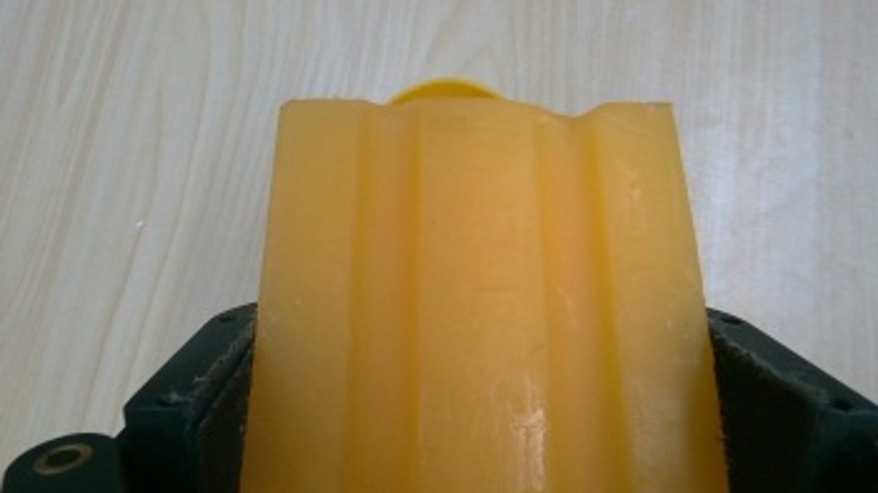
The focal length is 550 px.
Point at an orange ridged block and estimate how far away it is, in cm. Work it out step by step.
Location: (486, 459)
Endpoints: (256, 350), (709, 350)
Span in the image = 709 - 256 = 453 px
Actual span ~ 6.5 cm
Depth = focal length * actual span / span in the image = 550 * 6.5 / 453 = 7.9 cm
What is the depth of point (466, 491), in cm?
7.2
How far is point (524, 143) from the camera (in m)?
0.08
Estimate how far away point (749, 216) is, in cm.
19.8
